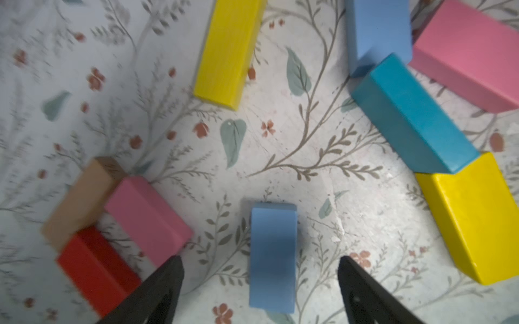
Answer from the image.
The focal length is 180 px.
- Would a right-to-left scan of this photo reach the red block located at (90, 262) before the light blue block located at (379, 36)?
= no
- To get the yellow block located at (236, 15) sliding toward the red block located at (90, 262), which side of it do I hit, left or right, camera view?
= right
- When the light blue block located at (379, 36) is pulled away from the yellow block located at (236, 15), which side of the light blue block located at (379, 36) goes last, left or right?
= left
